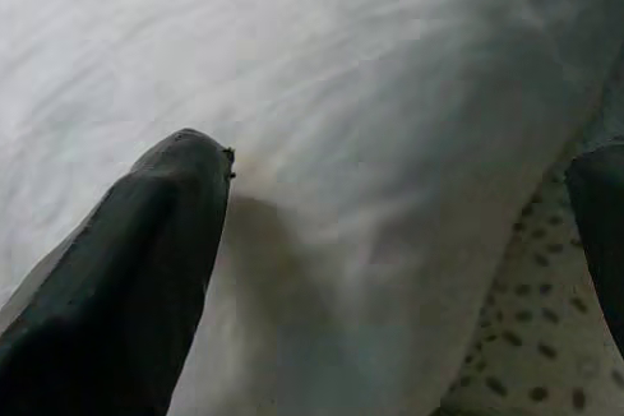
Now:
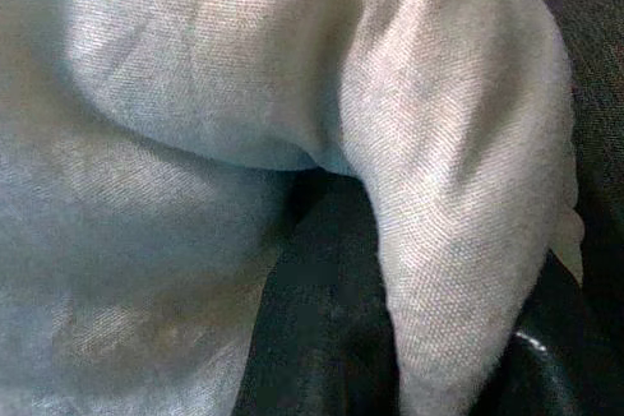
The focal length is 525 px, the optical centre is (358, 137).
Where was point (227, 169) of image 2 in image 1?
out of view
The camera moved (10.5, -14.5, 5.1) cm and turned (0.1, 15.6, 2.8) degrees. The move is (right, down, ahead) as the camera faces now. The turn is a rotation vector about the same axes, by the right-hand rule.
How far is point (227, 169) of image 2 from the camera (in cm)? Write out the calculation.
Same point in image 1: out of view, so can't triangulate
Depth by eye ≈ 7.5 cm
